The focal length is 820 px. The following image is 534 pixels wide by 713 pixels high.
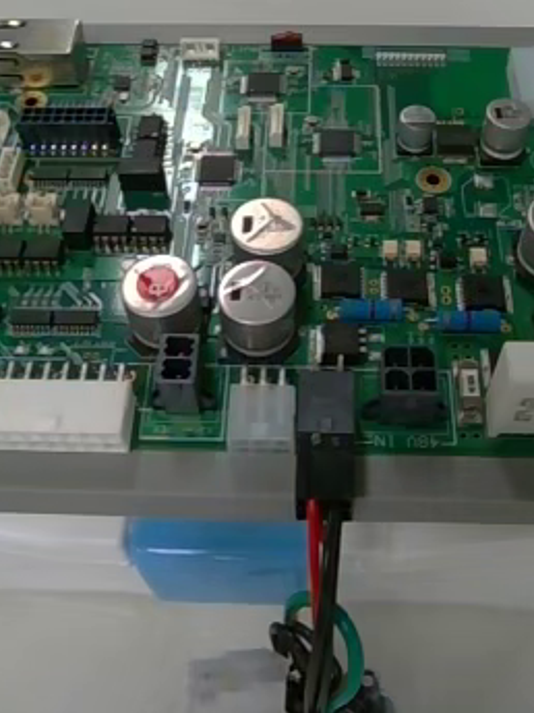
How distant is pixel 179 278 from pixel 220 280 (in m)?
0.02

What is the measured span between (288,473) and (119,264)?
0.07 meters

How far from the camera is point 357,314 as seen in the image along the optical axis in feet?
0.64

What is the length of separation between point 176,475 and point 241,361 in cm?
3.0

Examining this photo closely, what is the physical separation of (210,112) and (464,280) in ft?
0.31

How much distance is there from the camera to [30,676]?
1.019 ft

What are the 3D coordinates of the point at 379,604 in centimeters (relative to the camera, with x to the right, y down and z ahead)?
(4.4, 9.5, 31.6)

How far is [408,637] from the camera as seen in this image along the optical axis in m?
0.31

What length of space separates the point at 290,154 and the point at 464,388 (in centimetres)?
8.8

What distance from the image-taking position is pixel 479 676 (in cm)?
29.8

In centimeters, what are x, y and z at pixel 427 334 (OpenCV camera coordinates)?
(3.9, -0.5, 19.4)

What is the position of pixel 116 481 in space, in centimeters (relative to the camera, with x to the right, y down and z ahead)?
(-3.2, 2.7, 17.9)

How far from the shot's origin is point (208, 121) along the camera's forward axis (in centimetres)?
23.6

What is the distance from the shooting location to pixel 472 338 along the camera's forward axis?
19.3cm

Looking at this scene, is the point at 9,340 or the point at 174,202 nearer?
the point at 9,340

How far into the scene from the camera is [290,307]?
18.1 centimetres

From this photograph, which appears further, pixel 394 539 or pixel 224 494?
pixel 394 539

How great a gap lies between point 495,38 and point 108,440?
0.17 metres

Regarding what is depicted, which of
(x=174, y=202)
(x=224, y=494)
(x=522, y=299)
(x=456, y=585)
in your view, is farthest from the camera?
(x=456, y=585)

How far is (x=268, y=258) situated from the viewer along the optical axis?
0.19 metres

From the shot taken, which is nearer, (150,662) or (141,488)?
(141,488)

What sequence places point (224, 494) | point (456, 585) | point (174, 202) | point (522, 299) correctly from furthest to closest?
point (456, 585), point (174, 202), point (522, 299), point (224, 494)

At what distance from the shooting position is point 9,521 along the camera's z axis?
23.0 cm
